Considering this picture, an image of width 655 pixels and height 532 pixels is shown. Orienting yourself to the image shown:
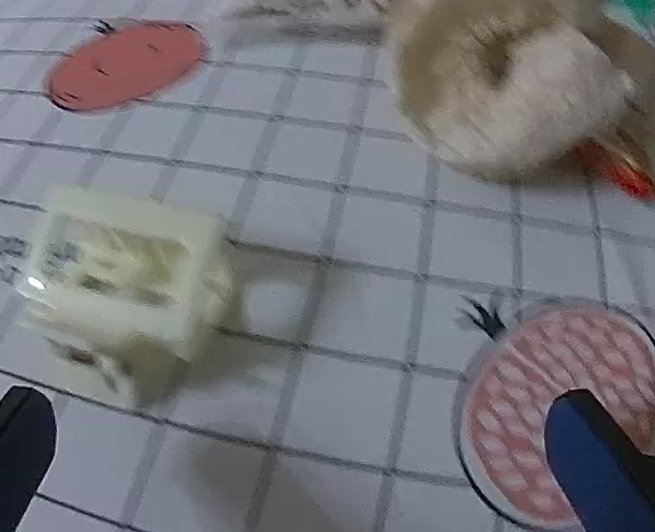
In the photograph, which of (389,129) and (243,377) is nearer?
(243,377)

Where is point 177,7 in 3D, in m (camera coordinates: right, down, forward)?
(-0.070, -0.121, 0.247)

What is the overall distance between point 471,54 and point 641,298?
90 mm

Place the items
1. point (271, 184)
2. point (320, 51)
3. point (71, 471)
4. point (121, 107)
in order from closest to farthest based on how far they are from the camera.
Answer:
point (71, 471), point (271, 184), point (121, 107), point (320, 51)

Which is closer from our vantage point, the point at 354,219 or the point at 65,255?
the point at 65,255

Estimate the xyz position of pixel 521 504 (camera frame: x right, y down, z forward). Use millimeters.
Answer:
(46, 57, 125)

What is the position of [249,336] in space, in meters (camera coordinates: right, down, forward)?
(-0.020, 0.019, 0.151)

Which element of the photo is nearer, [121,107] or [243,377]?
[243,377]

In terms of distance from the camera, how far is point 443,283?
0.530ft

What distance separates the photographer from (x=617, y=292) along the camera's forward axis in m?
0.160

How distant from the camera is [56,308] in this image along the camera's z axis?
4.90 inches

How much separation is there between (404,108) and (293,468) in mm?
107

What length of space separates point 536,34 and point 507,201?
0.053 meters

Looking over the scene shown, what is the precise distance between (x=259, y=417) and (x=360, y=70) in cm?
14.1

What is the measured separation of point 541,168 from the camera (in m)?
0.188

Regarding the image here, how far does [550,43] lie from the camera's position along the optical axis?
0.505ft

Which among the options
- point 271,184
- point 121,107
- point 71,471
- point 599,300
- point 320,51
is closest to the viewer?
point 71,471

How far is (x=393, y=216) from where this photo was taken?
0.575 ft

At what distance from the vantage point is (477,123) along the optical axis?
0.158 m

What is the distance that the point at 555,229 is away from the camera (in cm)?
17.3

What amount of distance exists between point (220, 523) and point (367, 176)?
11.3 cm

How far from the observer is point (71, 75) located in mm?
216

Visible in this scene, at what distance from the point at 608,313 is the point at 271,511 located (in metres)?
0.108
